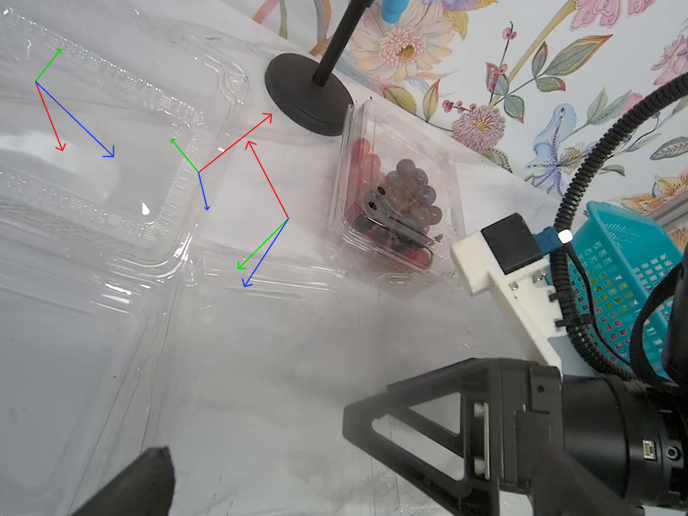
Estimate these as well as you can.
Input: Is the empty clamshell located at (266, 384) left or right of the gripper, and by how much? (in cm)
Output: 5.8 centimeters left.
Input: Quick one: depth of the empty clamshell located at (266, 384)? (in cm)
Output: 24.4 centimeters.
